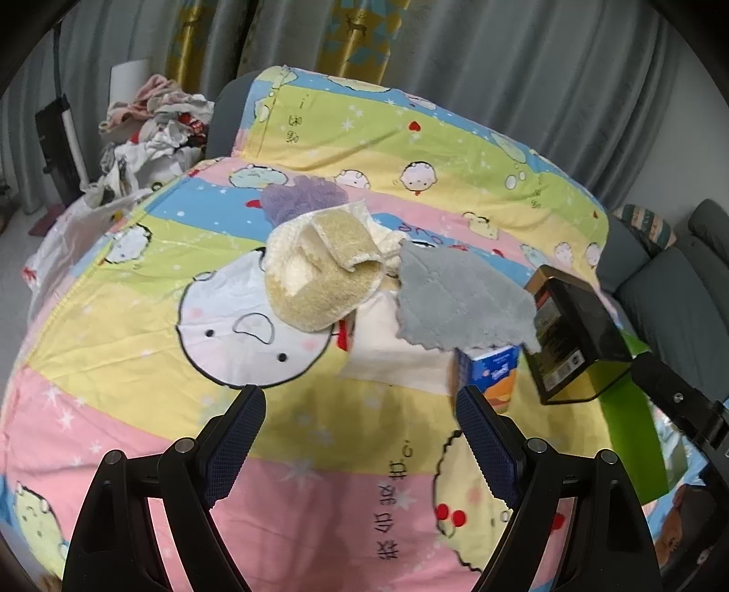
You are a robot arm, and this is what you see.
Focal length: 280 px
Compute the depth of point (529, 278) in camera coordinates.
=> 17 inches
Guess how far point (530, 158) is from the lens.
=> 21 inches
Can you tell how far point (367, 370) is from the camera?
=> 8 inches
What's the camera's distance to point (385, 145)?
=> 19 inches
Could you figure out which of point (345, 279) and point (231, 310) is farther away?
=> point (231, 310)
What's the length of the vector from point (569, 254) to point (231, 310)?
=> 30 inches
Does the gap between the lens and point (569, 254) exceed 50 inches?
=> no
